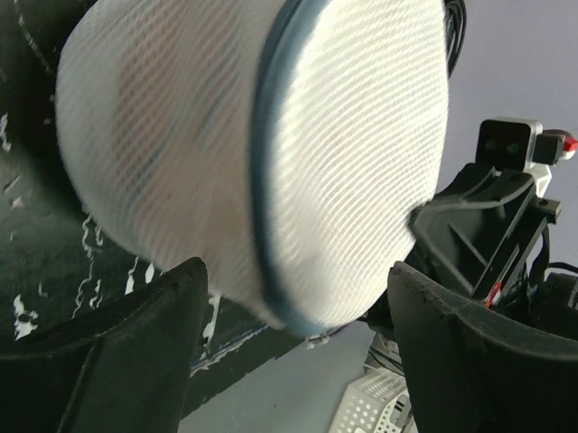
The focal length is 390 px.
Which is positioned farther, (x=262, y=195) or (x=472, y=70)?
(x=472, y=70)

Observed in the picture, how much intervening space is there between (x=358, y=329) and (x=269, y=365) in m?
0.276

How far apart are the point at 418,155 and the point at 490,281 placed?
109mm

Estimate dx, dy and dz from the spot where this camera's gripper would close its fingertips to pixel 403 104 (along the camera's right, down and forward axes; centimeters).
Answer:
(4.9, -7.0, 2.6)

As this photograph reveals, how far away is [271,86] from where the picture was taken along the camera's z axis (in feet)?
0.370

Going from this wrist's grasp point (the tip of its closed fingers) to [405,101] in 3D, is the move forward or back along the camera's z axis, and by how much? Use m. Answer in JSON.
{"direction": "forward", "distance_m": 0.026}

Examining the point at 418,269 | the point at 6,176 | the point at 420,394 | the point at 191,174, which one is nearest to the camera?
the point at 420,394

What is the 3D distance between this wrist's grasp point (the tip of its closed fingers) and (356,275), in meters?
0.042

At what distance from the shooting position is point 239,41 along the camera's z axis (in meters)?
0.118

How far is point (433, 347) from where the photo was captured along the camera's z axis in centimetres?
9.7

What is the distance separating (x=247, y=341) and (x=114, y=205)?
0.276m

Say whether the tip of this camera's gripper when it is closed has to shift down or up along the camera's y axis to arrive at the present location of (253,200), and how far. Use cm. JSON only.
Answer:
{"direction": "up", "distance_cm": 2.4}

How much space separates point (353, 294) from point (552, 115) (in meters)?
0.577

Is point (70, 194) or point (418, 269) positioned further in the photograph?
point (418, 269)

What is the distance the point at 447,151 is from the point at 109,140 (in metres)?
0.638

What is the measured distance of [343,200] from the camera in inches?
6.13

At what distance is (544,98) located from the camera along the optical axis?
1.913ft

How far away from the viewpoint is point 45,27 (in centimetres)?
18.2

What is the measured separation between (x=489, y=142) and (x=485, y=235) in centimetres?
10.1

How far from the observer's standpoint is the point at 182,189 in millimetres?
144

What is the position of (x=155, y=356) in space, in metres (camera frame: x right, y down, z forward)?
(-0.034, 0.036, 0.099)

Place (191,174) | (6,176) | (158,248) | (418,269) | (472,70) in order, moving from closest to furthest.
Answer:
(191,174) < (158,248) < (6,176) < (418,269) < (472,70)

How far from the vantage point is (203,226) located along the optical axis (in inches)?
5.72

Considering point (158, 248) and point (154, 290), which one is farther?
point (158, 248)

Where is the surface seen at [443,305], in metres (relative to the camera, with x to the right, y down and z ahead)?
(0.038, 0.022, 0.095)

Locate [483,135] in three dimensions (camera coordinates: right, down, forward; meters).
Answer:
(0.162, -0.067, 0.318)

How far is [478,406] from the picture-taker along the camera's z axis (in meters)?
0.073
